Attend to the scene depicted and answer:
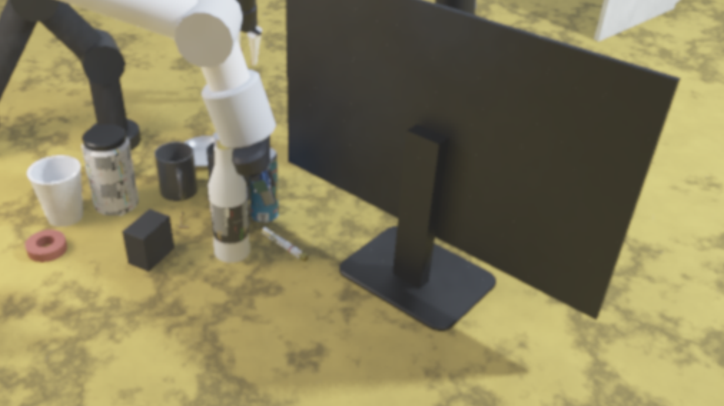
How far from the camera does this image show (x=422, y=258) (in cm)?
113.7

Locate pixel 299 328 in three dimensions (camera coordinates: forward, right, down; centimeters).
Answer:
(110.3, -9.5, 19.1)

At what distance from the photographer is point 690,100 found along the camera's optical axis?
1761 millimetres

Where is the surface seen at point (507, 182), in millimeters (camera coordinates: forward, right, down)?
(1004, 195, -28)

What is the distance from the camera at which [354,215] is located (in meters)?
1.342

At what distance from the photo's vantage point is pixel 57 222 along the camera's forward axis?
1.264 m

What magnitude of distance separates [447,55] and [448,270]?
1.279ft

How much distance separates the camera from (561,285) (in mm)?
1022

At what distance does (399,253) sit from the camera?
45.96 inches

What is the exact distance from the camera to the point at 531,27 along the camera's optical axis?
208.3 cm

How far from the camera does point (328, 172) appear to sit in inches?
48.59

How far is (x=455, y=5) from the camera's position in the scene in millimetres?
1209

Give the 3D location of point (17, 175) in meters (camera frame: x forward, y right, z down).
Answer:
(1.395, -0.679, -0.056)

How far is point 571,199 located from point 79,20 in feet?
3.047
